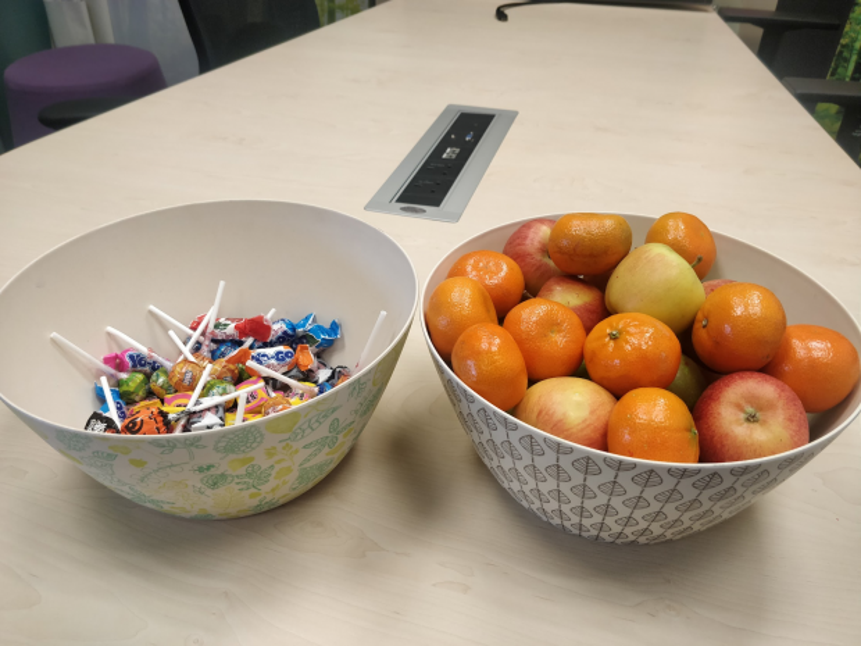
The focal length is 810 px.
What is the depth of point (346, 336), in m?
0.717
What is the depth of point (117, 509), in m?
0.583
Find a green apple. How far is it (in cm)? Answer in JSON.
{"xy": [656, 286], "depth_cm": 55.9}
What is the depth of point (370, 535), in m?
0.569
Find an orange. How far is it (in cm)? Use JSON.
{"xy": [739, 328], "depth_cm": 52.1}
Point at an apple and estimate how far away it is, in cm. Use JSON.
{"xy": [749, 418], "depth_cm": 49.8}
